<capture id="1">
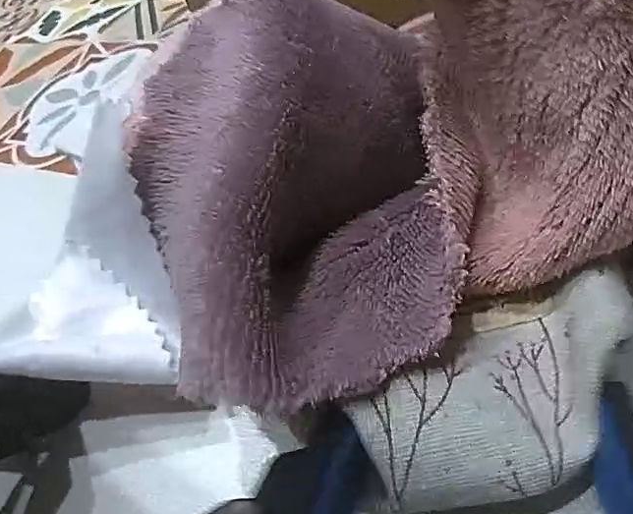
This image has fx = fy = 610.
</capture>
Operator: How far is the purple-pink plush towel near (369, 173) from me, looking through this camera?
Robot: ~120 mm
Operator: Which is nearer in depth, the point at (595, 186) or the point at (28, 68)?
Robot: the point at (595, 186)
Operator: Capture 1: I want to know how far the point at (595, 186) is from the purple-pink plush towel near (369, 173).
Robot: ~45 mm
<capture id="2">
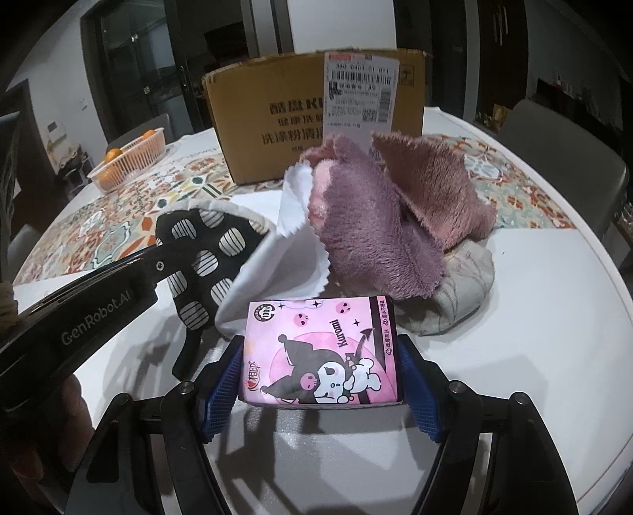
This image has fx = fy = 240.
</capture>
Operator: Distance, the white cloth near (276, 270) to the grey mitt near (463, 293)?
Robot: ~103 mm
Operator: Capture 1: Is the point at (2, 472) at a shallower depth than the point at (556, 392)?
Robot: no
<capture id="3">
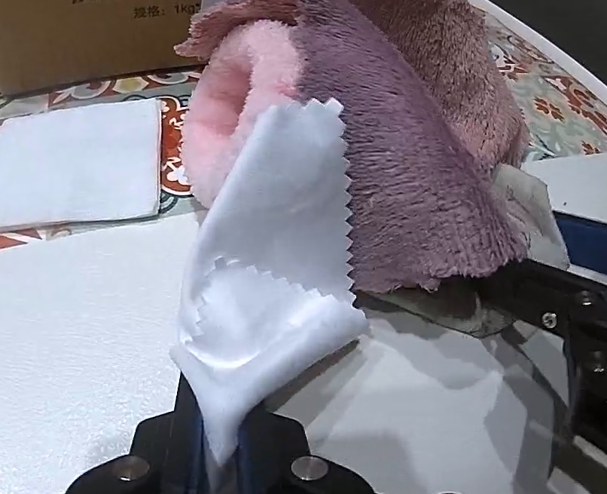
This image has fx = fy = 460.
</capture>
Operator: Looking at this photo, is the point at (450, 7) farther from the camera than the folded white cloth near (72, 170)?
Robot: no
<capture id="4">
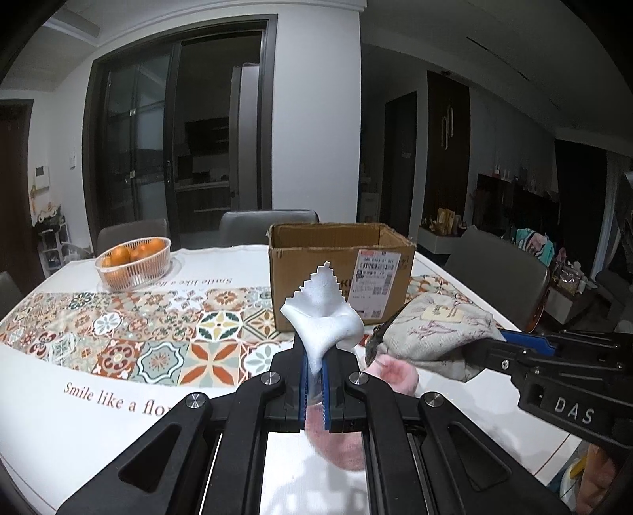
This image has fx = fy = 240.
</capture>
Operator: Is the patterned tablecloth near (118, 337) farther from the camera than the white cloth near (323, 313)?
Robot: yes
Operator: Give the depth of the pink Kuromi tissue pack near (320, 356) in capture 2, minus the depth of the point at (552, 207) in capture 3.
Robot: -115 mm
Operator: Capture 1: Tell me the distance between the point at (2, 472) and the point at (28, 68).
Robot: ~242 mm
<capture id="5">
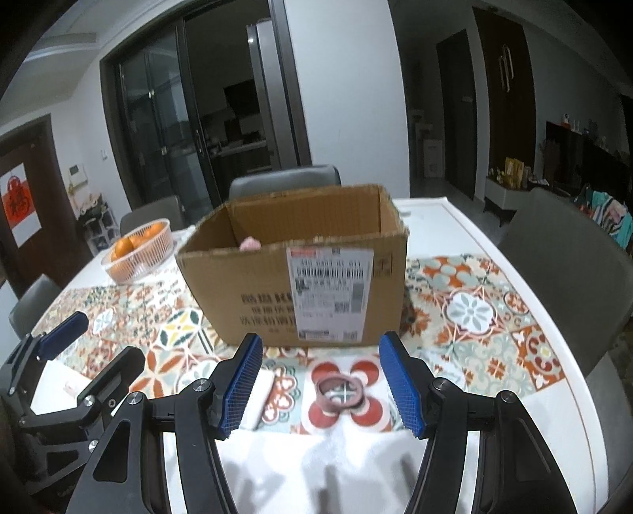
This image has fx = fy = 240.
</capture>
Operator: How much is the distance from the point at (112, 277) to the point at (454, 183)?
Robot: ~3544 mm
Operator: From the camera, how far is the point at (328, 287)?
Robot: ~225 mm
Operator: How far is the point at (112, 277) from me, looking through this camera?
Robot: ~490 mm
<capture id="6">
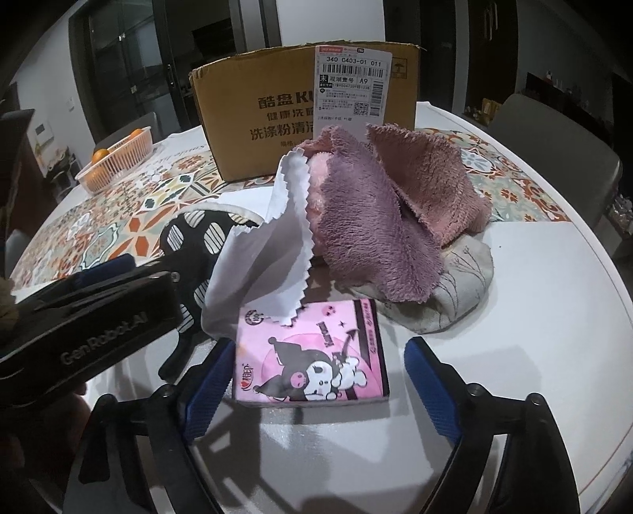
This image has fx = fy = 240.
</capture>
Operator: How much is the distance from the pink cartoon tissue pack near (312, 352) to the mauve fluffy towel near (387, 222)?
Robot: ~69 mm
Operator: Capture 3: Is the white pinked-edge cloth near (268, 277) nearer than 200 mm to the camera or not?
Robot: yes
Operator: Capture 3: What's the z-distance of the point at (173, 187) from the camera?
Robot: ~176 mm
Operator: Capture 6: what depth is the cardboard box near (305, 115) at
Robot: ~210 mm
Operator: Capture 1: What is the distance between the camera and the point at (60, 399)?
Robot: ~146 mm
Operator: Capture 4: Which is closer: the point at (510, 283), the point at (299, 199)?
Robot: the point at (510, 283)
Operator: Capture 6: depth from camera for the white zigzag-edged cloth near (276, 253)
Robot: ~114 mm
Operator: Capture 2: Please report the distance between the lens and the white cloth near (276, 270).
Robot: ~118 mm
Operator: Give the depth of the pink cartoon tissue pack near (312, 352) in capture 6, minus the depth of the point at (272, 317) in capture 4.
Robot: -339 mm
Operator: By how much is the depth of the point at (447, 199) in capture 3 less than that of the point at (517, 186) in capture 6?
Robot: 124 mm
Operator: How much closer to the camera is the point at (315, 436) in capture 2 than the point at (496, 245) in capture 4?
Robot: 437 mm
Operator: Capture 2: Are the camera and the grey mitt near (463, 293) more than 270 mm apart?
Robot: no
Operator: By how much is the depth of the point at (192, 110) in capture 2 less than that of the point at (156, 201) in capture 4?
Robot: 263 mm
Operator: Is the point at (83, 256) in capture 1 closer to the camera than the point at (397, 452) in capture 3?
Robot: no
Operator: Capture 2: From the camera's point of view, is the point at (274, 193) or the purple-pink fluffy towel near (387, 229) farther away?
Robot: the point at (274, 193)
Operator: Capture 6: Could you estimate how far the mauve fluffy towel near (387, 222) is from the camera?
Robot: ~110 mm
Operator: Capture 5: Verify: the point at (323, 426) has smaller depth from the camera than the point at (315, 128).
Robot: yes
